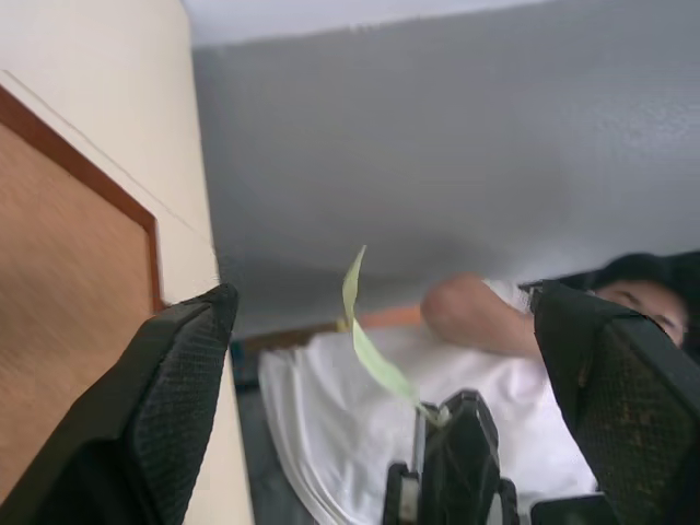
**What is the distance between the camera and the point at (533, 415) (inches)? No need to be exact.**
Seen from the camera, the point at (533, 415) lies at a depth of 28 inches.

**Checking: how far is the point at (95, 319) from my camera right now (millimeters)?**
In this image, the depth of the point at (95, 319) is roughly 250 millimeters.

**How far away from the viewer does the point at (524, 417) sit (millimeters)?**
The camera sees the point at (524, 417) at a depth of 708 millimeters.

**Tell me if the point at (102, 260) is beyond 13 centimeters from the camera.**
yep

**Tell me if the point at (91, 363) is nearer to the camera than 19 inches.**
yep

